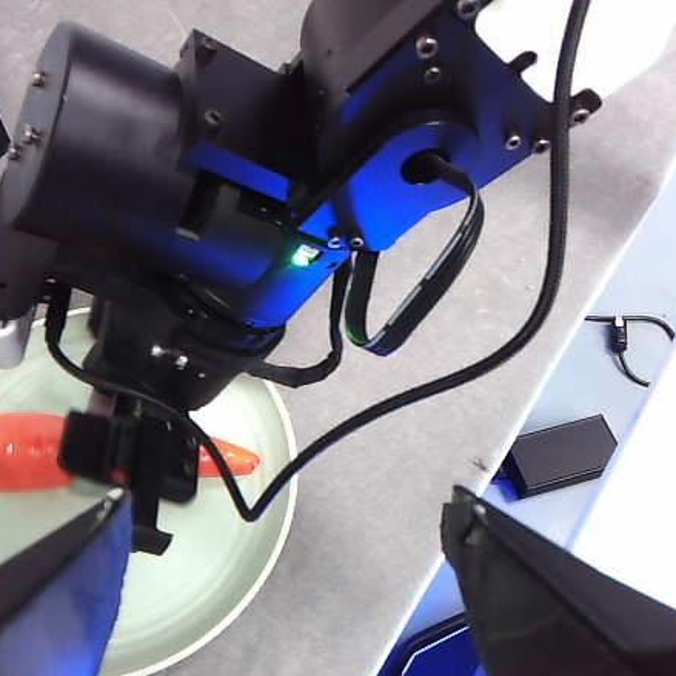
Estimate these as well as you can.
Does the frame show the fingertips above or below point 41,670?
Above.
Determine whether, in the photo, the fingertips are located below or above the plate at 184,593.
Above.
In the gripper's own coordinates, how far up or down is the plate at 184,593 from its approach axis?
Down by 6.0 inches.
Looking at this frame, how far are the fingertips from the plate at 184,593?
Approx. 9.2 inches.
